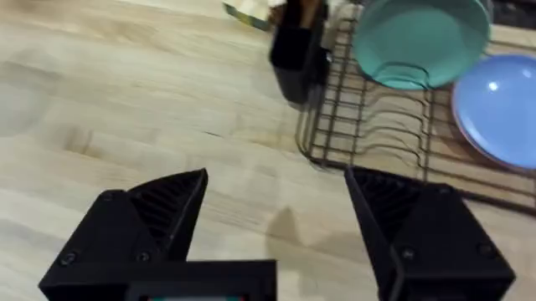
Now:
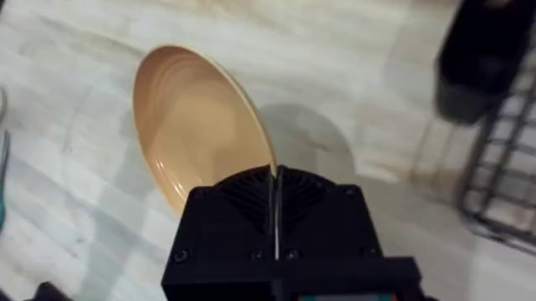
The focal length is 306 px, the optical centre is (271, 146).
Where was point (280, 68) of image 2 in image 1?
[176, 80]
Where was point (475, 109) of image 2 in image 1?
[298, 86]
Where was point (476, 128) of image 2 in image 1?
[314, 110]
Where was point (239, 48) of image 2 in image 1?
[141, 68]
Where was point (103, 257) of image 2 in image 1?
[2, 268]
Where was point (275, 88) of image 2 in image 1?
[173, 95]
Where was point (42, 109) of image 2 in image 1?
out of view
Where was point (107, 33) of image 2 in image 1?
[9, 60]
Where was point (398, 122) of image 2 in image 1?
[264, 111]
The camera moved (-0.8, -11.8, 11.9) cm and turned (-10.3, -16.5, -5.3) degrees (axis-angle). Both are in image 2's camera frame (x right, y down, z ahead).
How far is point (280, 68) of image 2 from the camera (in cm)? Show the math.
In image 1: (176, 80)
Lens distortion: small
Without the rotation = (176, 80) rotated by (10.3, 16.5, 5.3) degrees = (273, 19)
Parallax in y = 19 - 68 = -49 px
Pixels from centre = 19 - 146 = -127 px
Depth = (focal length × move down - pixels from centre × move ahead) / parallax = (306 × (-11.8) - (-127) × 11.9) / (-49) = (-3610.8 - (-1511.3)) / (-49) = -2099.5 / (-49) = 42.8 cm
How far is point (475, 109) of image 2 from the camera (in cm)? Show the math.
In image 1: (298, 86)
Lens distortion: small
Without the rotation = (298, 86) rotated by (10.3, 16.5, 5.3) degrees = (405, 26)
Parallax in y = 26 - 109 = -83 px
Pixels from centre = 26 - 146 = -120 px
Depth = (focal length × move down - pixels from centre × move ahead) / parallax = (306 × (-11.8) - (-120) × 11.9) / (-83) = (-3610.8 - (-1428)) / (-83) = -2182.8 / (-83) = 26.3 cm
